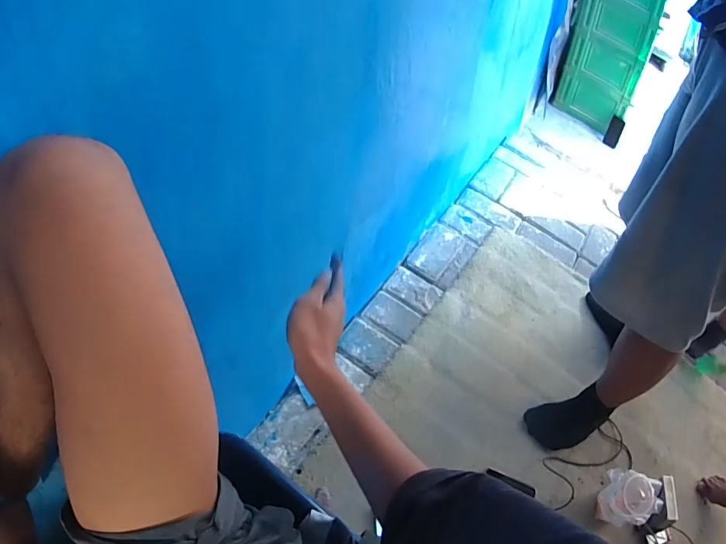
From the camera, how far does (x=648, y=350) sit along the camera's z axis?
0.871 meters

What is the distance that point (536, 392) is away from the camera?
111.7 cm

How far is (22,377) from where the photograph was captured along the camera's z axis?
297 millimetres

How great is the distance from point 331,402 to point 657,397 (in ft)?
3.720

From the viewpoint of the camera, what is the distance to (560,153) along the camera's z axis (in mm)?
1966

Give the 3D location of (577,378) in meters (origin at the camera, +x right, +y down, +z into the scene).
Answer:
(0.573, 0.251, 1.140)

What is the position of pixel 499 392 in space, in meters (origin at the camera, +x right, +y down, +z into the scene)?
(0.344, 0.281, 1.114)

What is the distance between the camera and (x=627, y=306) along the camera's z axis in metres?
0.739

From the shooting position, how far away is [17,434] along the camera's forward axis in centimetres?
32.8

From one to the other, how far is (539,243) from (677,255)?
2.617ft

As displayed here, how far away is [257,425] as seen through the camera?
3.289ft

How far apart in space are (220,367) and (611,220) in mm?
1527

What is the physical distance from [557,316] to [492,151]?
2.211 ft

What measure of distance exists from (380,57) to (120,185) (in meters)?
0.552

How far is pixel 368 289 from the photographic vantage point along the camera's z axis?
119.1 centimetres

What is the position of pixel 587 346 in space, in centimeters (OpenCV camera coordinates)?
(63.8, 18.1, 122.2)

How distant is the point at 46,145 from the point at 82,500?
0.297 m

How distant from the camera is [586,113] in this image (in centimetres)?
208.8
